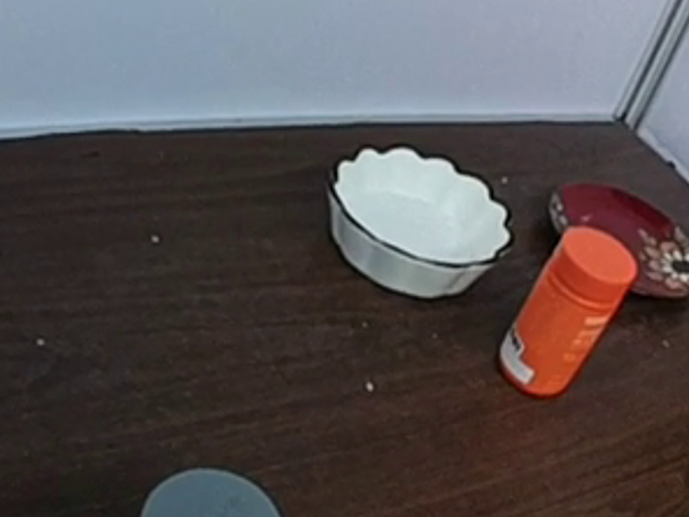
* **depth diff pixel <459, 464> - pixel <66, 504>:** 88 millimeters.
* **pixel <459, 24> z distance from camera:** 743 millimeters.
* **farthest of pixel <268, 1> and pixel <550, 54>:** Pixel <550, 54>.
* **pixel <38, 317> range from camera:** 449 millimeters.
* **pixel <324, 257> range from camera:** 566 millimeters.
